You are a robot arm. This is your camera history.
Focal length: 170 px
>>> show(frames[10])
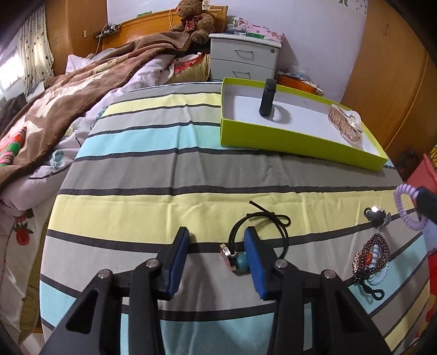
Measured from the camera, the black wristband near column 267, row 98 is 194mm away.
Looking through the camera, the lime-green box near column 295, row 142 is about 165mm away.
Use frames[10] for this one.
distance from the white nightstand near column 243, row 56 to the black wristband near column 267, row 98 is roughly 805mm
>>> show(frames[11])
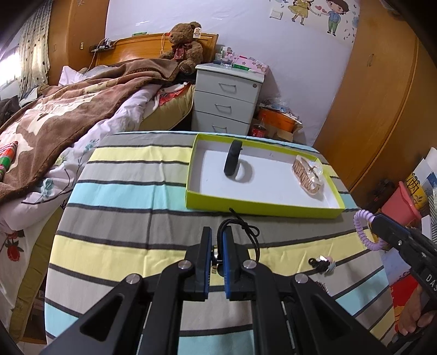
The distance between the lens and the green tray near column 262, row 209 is 224mm.
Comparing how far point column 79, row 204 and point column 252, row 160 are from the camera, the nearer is point column 79, row 204.
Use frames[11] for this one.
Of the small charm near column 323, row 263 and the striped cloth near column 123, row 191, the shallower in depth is the small charm.
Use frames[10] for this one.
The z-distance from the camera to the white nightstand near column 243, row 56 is 715mm.
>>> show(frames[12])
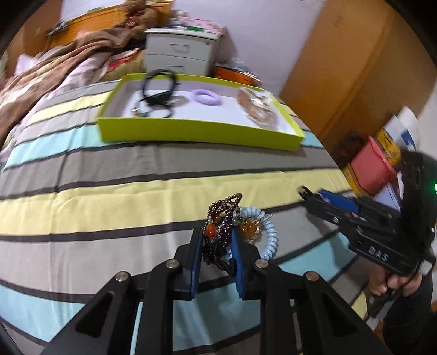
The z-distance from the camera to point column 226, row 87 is 275mm.
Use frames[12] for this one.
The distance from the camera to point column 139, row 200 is 136mm.
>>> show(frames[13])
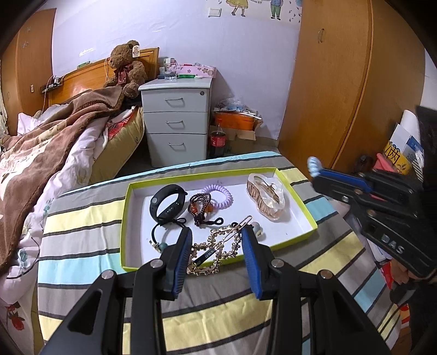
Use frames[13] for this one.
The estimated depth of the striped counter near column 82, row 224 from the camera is 220mm.
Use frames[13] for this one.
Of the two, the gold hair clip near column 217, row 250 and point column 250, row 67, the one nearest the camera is the gold hair clip near column 217, row 250.
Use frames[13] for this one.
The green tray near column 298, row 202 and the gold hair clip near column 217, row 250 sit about 198mm from each other.
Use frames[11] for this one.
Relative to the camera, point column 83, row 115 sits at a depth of 479mm.
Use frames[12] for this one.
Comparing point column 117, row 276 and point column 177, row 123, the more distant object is point column 177, row 123.
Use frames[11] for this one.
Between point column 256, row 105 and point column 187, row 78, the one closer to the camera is point column 187, row 78.
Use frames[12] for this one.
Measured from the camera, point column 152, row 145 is 175mm away.
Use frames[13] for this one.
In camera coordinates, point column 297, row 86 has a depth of 930mm.
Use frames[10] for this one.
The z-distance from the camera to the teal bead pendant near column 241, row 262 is 106mm.
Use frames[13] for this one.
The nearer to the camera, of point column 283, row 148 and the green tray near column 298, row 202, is the green tray near column 298, row 202.
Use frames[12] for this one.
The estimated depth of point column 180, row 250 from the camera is 92mm.
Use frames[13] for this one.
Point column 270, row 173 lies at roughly 324mm from the camera.
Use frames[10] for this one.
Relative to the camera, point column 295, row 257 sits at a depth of 117mm.
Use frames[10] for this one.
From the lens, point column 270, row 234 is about 129mm away.
